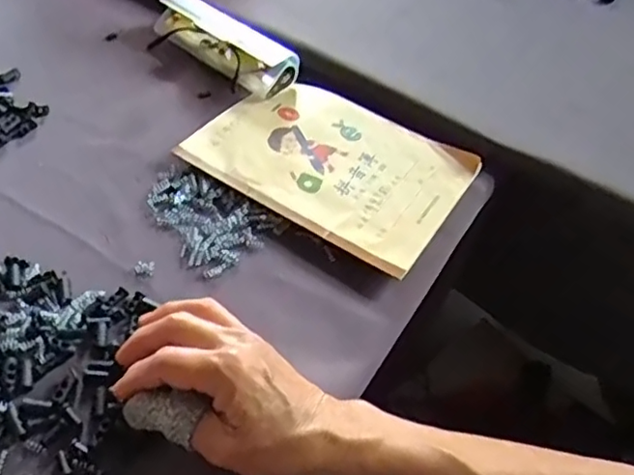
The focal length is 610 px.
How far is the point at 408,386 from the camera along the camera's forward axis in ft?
2.630

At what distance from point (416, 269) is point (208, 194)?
0.169 meters

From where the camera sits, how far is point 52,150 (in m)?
0.492

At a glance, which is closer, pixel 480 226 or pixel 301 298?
pixel 301 298

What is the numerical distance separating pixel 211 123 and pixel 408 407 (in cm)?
47.8

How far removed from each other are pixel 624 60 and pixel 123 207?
532 mm

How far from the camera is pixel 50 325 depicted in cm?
38.8

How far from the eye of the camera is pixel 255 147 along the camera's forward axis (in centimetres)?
50.1

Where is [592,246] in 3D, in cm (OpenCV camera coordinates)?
(23.9, 0.8, 53.8)

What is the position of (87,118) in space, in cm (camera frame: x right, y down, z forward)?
(-19.7, -10.3, 51.9)

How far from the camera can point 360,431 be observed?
333 millimetres

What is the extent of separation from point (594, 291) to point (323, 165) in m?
0.292

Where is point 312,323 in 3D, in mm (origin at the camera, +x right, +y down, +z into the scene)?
(-3, 60, 421)

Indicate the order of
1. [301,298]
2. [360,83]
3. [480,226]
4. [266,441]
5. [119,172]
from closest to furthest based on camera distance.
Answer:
1. [266,441]
2. [301,298]
3. [119,172]
4. [360,83]
5. [480,226]

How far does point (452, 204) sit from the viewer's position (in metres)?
0.470

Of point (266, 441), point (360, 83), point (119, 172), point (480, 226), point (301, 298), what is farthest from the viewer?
point (480, 226)

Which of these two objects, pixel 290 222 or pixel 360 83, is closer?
pixel 290 222

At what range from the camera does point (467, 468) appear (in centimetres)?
32.9

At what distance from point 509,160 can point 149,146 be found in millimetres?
306

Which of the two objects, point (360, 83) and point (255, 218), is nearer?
point (255, 218)

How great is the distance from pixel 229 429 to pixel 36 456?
4.64 inches

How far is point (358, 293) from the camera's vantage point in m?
0.436

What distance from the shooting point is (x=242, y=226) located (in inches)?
17.97
